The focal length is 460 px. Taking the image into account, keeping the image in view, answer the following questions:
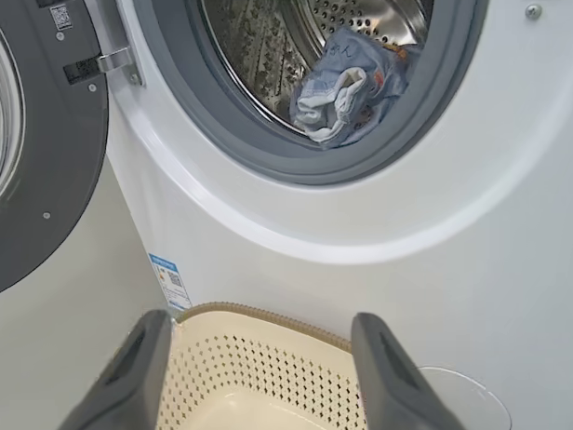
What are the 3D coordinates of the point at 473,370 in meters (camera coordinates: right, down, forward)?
(0.170, 0.143, 0.421)

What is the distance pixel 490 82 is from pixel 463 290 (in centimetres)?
16.6

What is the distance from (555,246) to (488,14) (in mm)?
156

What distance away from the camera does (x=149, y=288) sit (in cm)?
82.4

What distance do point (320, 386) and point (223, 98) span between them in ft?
1.14

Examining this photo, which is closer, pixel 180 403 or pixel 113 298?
pixel 180 403

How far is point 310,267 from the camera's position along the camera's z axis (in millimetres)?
482

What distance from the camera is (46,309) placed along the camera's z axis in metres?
0.81

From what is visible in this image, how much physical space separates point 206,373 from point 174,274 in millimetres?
167

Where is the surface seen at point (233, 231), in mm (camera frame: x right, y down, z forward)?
(-63, 19, 525)

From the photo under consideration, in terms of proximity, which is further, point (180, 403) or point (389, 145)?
point (180, 403)

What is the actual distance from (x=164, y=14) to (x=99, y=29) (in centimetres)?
7.2

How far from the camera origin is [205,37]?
0.51m

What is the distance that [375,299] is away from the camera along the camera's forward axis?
17.65 inches

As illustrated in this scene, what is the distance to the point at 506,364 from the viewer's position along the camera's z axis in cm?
39.6

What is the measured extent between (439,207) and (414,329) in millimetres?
132

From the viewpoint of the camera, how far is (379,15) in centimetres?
67.7

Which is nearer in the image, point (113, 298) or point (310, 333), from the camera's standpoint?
point (310, 333)

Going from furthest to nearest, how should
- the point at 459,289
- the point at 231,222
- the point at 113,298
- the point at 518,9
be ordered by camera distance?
the point at 113,298
the point at 231,222
the point at 459,289
the point at 518,9

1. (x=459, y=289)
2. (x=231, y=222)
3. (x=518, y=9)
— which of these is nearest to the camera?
(x=518, y=9)

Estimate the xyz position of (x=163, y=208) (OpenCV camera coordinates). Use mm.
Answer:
(-163, -8, 591)

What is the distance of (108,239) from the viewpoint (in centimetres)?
100.1

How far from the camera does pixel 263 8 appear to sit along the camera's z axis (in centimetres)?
65.4
